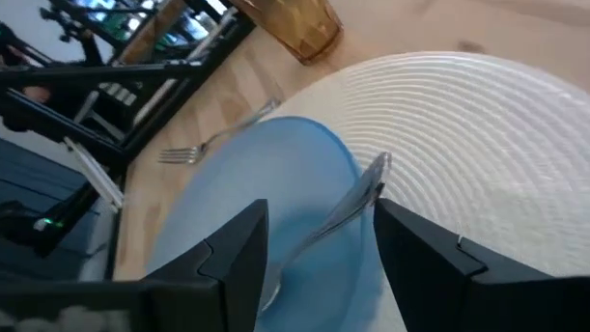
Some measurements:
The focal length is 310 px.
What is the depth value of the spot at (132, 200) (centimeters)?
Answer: It's 48.8 centimeters away.
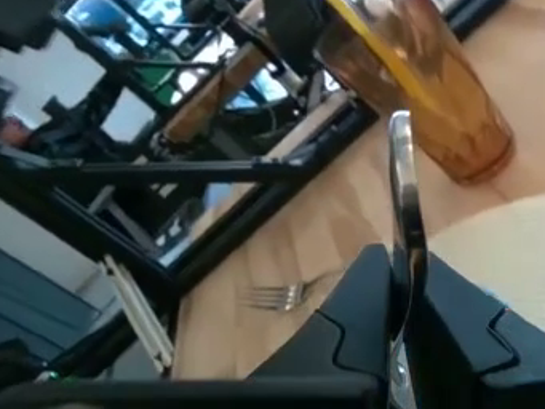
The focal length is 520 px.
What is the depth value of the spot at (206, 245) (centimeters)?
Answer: It's 68.7 centimeters away.
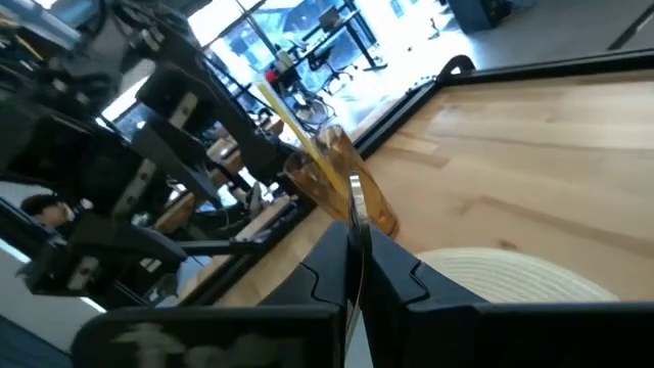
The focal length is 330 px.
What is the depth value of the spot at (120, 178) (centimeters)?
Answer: It's 24.8 centimeters away.
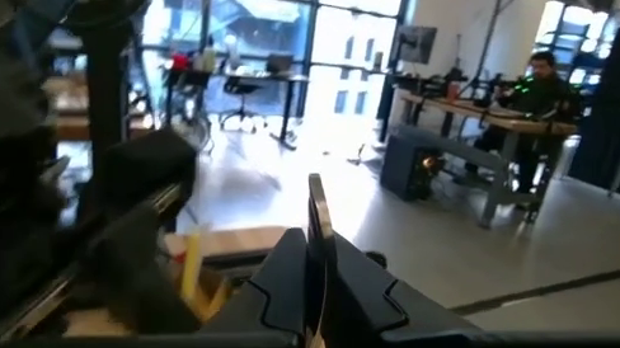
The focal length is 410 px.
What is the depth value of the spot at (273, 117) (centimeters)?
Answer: It's 476.6 centimeters away.
